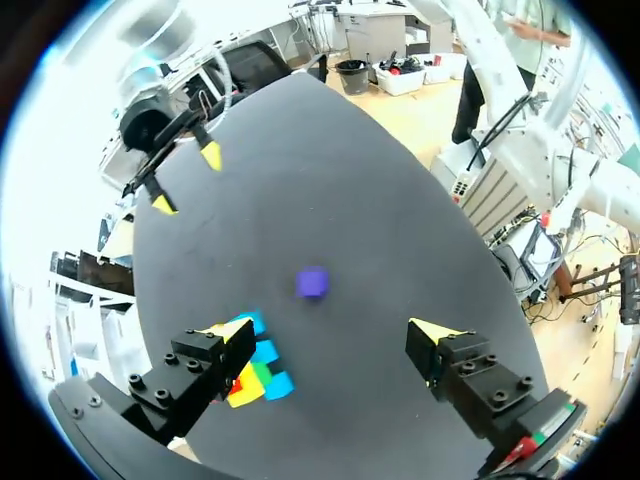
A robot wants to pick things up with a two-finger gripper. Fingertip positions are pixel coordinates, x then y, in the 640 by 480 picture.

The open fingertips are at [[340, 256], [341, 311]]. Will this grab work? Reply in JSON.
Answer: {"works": false, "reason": "misses"}

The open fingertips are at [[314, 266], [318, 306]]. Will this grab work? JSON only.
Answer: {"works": true}

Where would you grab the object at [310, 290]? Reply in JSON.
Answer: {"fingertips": [[297, 287], [336, 284]]}

